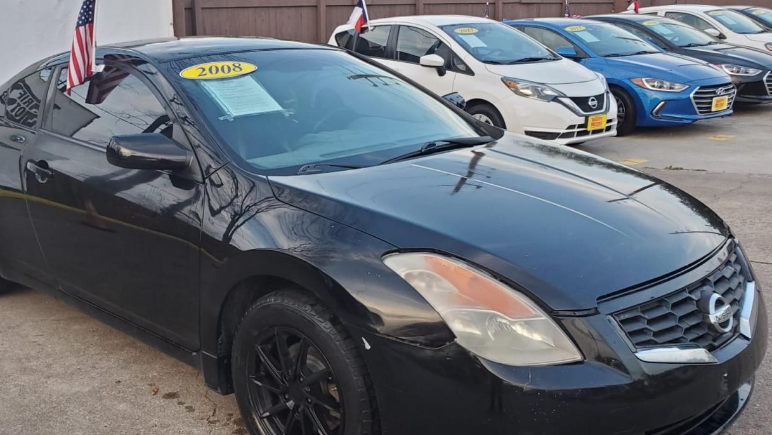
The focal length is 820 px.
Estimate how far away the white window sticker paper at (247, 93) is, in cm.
358.8
